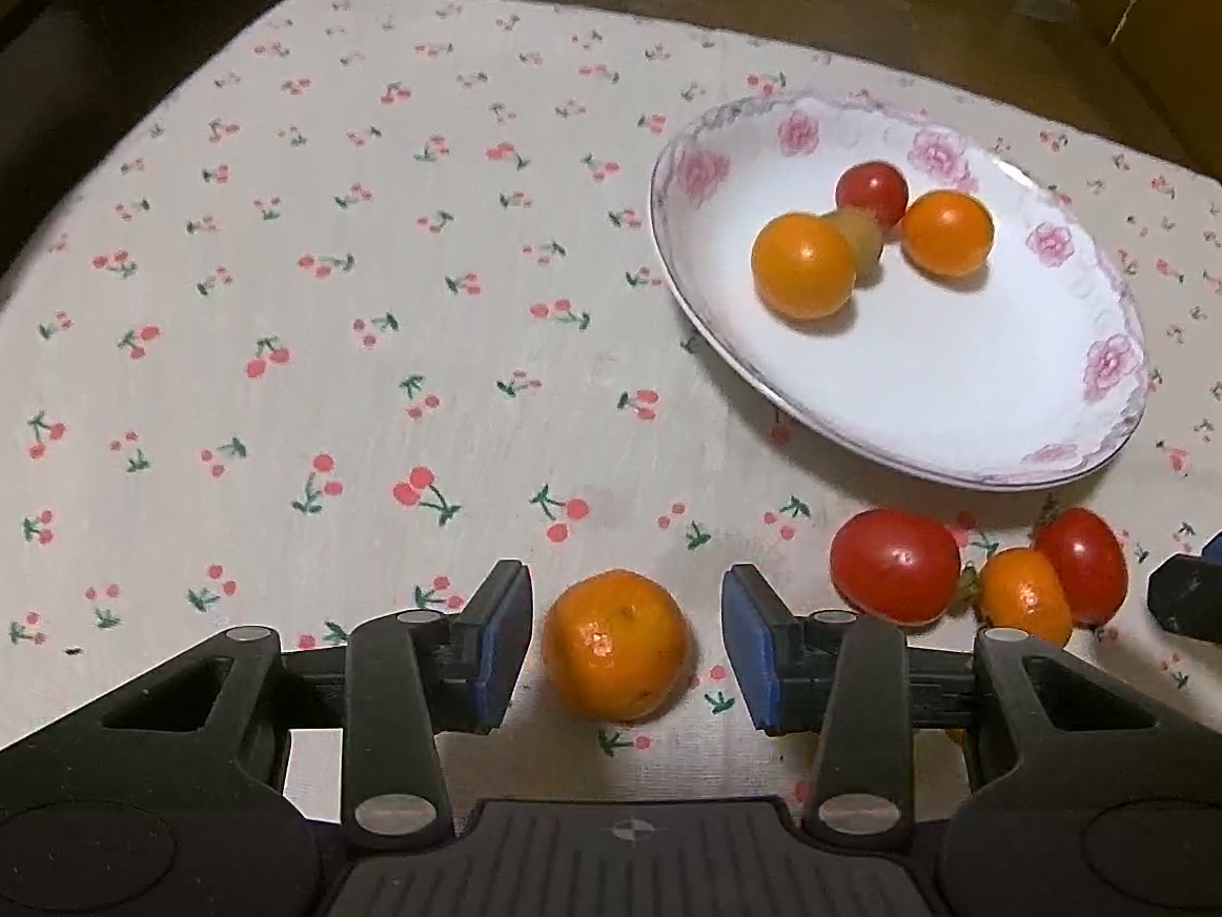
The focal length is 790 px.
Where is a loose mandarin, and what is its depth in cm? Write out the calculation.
Location: (617, 647)
Opposite edges: (554, 686), (681, 609)
Size in pixels = √((681 − 554)² + (686 − 609)²) = 149 px
True size ≈ 3.4 cm
Depth = focal length × true size / size in pixels = 790 × 3.4 / 149 = 18.0 cm
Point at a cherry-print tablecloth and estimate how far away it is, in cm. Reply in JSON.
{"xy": [267, 322], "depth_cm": 23.4}
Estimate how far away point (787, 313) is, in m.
0.252
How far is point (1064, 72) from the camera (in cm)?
109.2
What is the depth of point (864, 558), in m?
0.196
